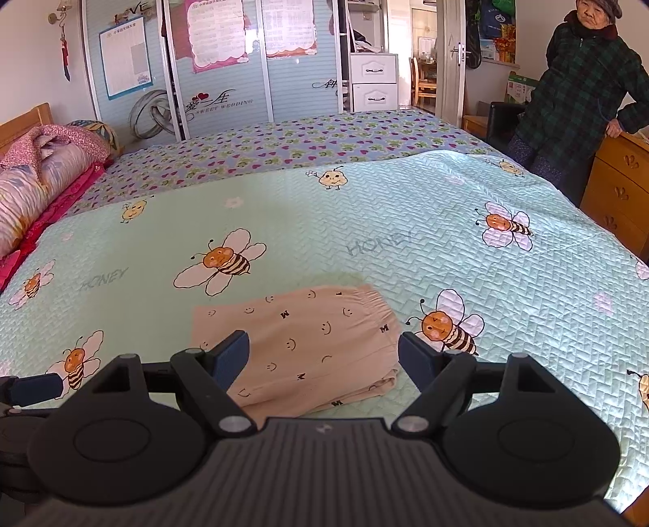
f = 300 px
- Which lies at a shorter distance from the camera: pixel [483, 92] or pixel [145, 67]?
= pixel [145, 67]
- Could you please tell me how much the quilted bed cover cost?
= I'm sorry, but the price of the bed cover can't be told from a photo.
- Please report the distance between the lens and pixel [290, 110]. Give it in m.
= 2.04
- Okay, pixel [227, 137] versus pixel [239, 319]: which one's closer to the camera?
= pixel [239, 319]
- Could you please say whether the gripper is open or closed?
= It is open.
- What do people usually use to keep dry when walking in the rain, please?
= An umbrella or a raincoat
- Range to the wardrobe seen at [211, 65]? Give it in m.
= 1.70
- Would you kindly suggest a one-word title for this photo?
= Bedroom
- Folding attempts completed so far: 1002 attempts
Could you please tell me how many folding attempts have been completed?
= 1002 attempts
